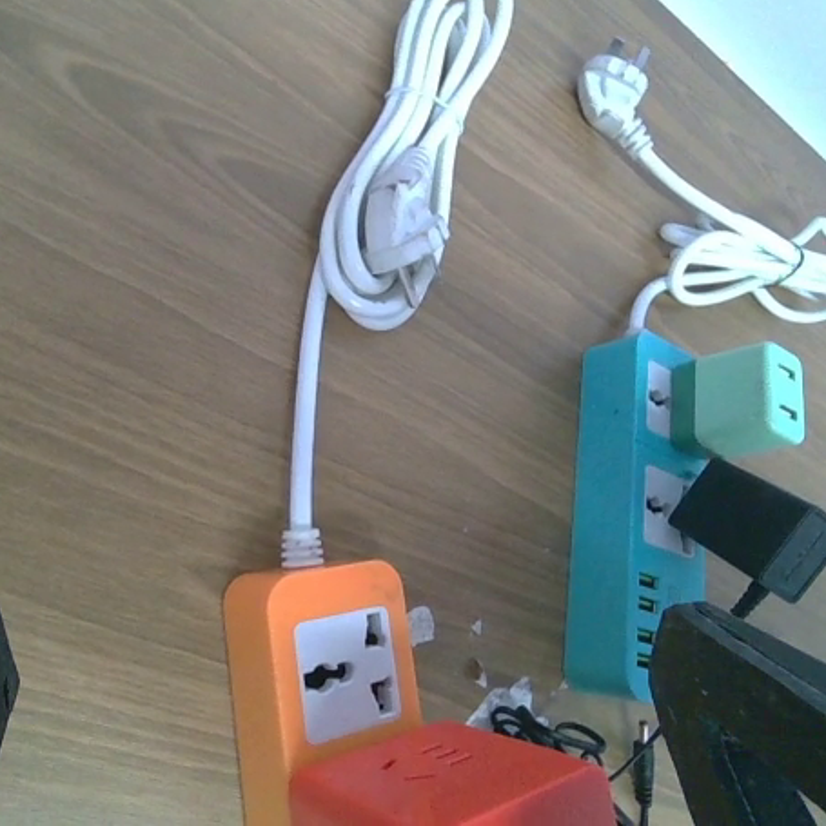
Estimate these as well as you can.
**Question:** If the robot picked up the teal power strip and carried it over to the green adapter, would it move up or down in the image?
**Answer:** up

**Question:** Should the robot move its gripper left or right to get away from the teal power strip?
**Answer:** left

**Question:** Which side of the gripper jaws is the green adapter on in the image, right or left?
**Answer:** right

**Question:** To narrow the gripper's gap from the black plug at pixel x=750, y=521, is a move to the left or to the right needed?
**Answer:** right

